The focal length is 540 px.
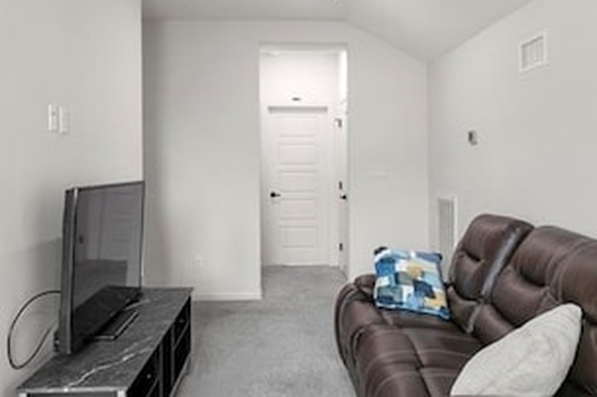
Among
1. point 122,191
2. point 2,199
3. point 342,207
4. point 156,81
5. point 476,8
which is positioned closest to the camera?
point 2,199

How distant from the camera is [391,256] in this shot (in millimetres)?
3262

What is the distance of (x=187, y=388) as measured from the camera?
10.9ft

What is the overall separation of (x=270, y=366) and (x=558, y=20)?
106 inches

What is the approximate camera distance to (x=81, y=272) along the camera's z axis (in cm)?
226

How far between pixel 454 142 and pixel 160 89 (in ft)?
9.10

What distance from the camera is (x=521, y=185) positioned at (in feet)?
11.1

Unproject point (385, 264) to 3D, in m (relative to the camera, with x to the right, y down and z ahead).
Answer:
(0.51, 0.36, 3.22)

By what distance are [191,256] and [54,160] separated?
2.96m

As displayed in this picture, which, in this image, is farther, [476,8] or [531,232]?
[476,8]

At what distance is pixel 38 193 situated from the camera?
7.21 feet

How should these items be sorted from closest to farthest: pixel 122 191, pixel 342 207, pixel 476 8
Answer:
pixel 122 191 < pixel 476 8 < pixel 342 207

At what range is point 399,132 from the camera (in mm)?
5312

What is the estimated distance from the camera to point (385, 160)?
5.32 m

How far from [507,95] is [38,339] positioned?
9.92 feet

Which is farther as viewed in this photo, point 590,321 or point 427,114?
point 427,114

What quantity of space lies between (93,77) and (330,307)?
2.99 meters

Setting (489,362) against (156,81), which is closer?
(489,362)

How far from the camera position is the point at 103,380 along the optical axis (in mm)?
2090

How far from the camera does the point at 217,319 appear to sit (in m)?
4.65

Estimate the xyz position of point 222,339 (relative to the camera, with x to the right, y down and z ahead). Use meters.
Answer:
(-0.56, 1.01, 4.17)

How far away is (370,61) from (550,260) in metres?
3.22

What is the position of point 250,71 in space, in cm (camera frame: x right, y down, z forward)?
(-46, -124, 505)
